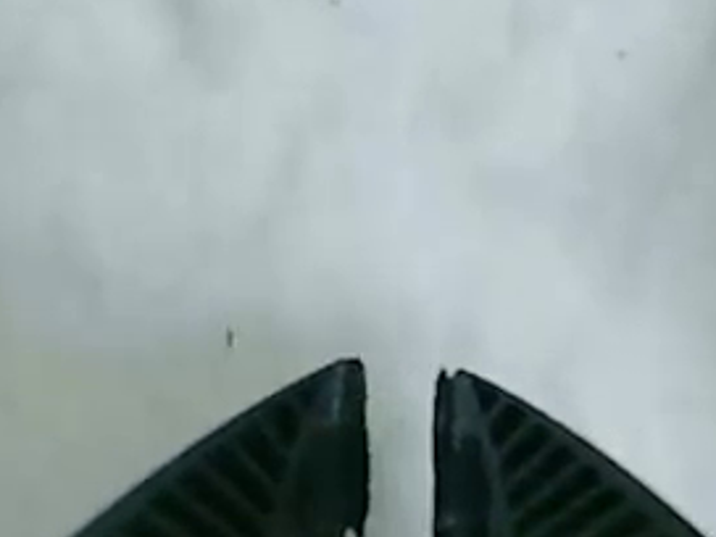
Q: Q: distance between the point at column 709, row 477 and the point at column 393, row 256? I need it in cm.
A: approximately 4.6cm
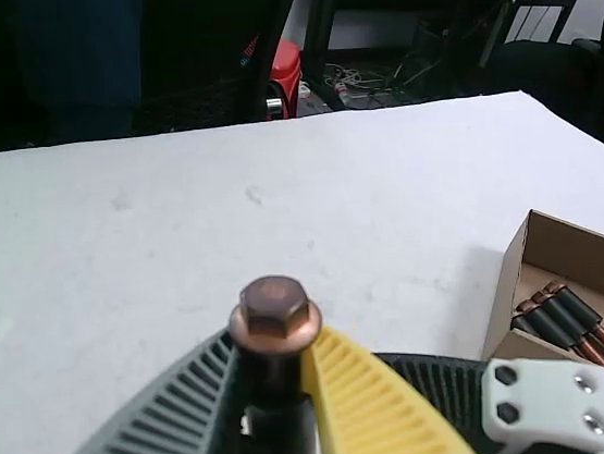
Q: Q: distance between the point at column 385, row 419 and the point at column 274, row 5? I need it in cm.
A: approximately 83.0cm
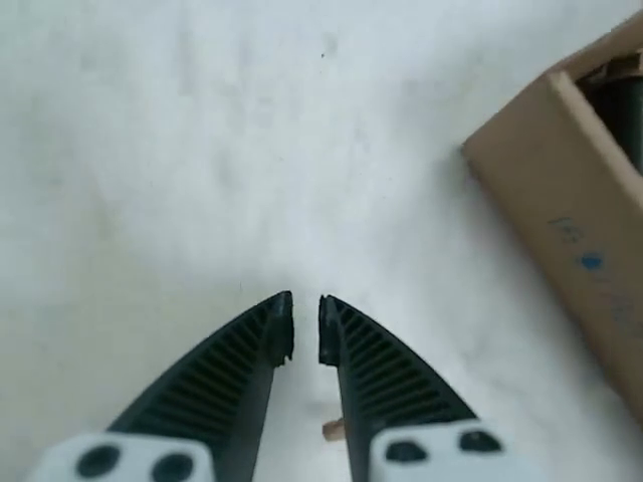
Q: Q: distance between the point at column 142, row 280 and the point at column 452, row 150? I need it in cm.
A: approximately 11.1cm
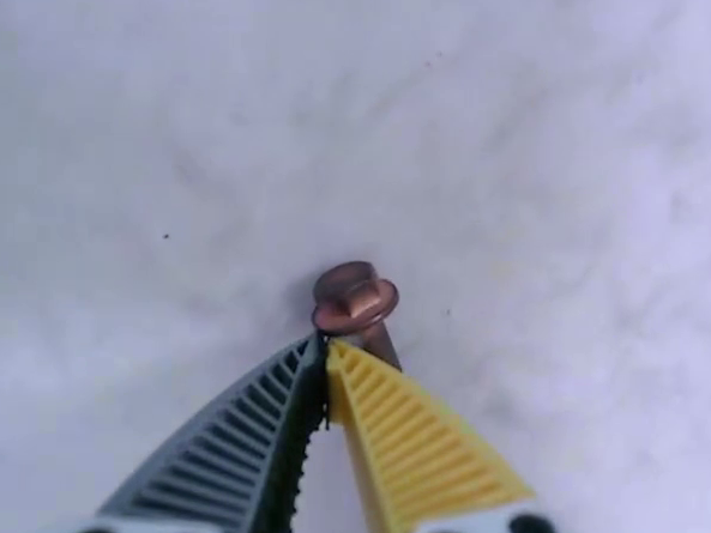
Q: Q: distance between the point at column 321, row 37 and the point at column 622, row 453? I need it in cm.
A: approximately 13.8cm
